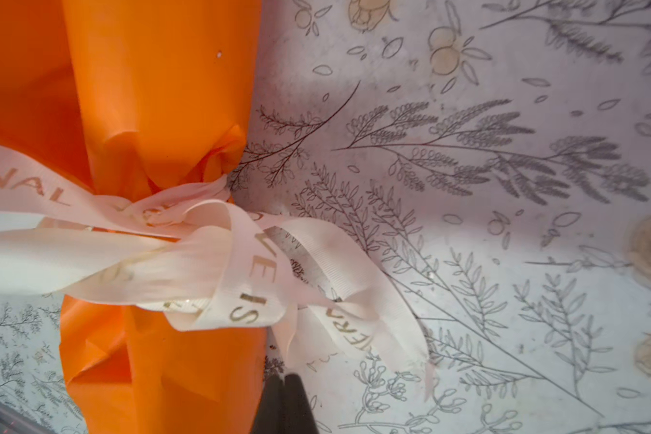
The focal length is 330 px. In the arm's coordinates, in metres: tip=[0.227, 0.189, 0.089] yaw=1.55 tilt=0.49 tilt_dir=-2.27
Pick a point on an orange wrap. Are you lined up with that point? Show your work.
Orange wrap: pixel (104, 65)
Going straight down, the gripper lands at: (338, 291)
Error right in the picture ≈ -0.065 m
Error up in the picture ≈ 0.092 m
Picture right, in the arm's axes = (cos(yaw), sin(yaw)) = (cos(1.55), sin(1.55)) = (0.021, 1.000)
Picture up, in the arm's axes = (-sin(yaw), cos(yaw)) = (-1.000, 0.021)
Move = error right × picture right + error up × picture up = -0.065 × (0.021, 1.000) + 0.092 × (-1.000, 0.021) = (-0.093, -0.063) m
Goal = tip + move = (0.227, 0.189) + (-0.093, -0.063) = (0.134, 0.126) m
Distance to move = √((-0.093)² + (-0.063)²) = 0.112 m
Lined up (within 0.02 m)? 0.112 ≥ 0.02, so no
